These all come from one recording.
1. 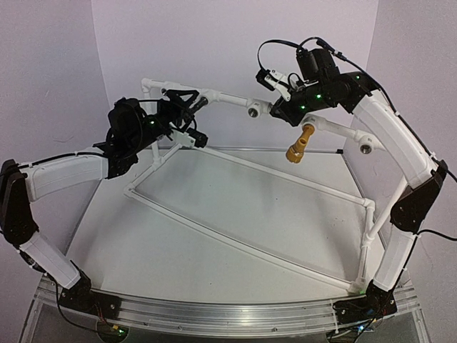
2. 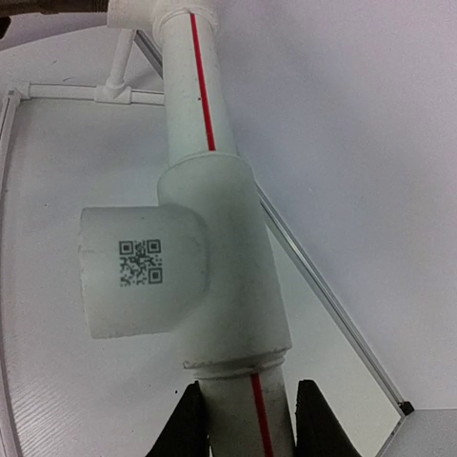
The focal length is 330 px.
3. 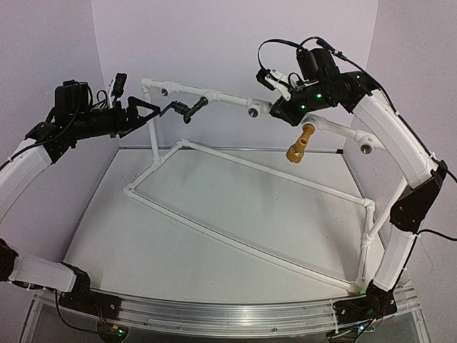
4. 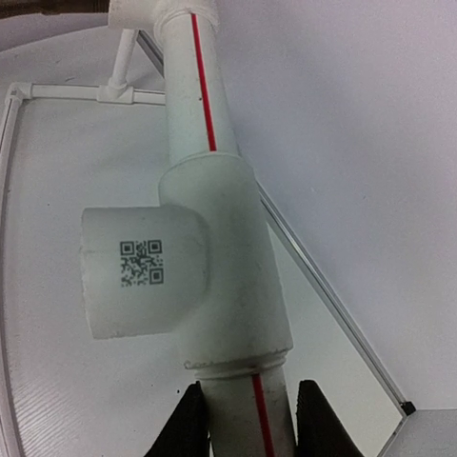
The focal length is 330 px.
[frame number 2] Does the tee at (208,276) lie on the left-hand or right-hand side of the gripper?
left
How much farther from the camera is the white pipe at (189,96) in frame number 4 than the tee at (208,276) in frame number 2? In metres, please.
0.028 m
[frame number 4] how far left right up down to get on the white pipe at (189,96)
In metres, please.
left by 0.026 m; up by 0.081 m
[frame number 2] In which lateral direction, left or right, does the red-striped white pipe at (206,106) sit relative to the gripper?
left
